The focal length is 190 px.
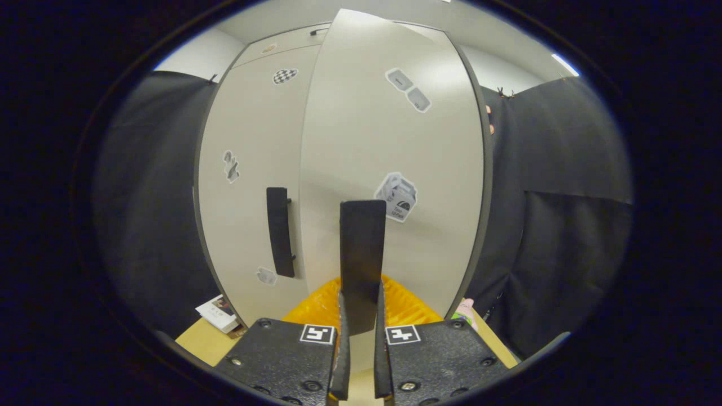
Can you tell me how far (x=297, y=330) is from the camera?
0.215ft

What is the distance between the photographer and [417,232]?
0.187 m

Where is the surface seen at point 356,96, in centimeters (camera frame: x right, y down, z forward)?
(-0.6, -12.8, 15.1)

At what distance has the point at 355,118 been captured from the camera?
15.5 centimetres

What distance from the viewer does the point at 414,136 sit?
17.0cm

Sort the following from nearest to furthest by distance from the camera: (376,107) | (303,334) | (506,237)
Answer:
1. (303,334)
2. (376,107)
3. (506,237)

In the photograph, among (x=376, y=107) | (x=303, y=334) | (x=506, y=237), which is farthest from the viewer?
(x=506, y=237)

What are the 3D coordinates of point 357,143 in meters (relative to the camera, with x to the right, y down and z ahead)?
(-0.005, -0.068, 0.160)

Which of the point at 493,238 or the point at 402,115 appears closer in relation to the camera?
the point at 402,115

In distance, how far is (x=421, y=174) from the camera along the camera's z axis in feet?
0.584

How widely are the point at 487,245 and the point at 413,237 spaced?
0.922 meters

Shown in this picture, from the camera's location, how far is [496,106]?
2.489 ft

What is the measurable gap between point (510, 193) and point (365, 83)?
104.1cm

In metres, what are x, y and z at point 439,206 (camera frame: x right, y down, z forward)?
(0.085, -0.001, 0.186)

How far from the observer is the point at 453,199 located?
0.186 meters

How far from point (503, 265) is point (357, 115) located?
3.655 feet

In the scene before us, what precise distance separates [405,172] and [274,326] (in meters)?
0.178

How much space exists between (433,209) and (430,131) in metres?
0.099

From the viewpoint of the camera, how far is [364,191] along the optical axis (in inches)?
6.64

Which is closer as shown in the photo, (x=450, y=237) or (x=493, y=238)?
(x=450, y=237)

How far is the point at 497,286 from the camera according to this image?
2.396 feet

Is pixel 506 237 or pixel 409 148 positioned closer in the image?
pixel 409 148
